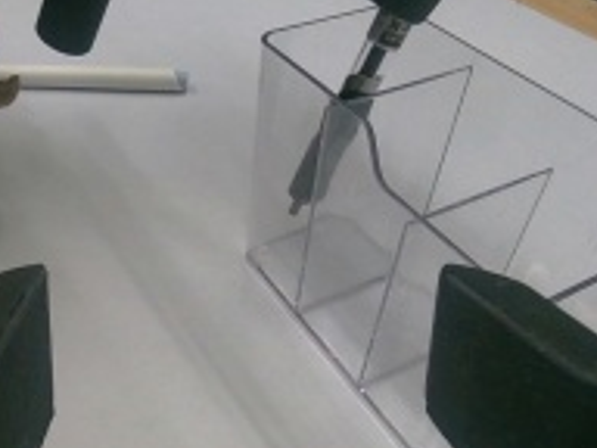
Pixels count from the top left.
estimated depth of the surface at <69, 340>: 0.251 m
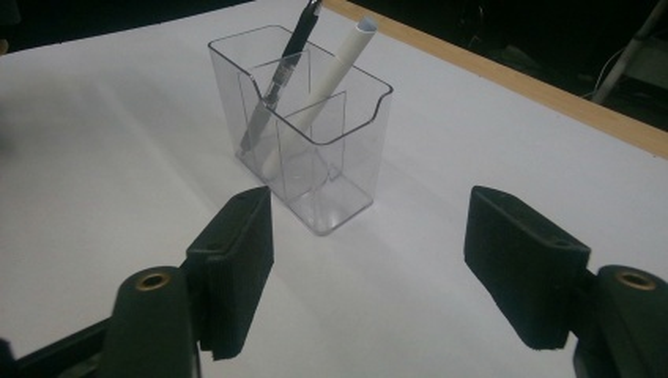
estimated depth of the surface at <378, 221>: 0.264 m
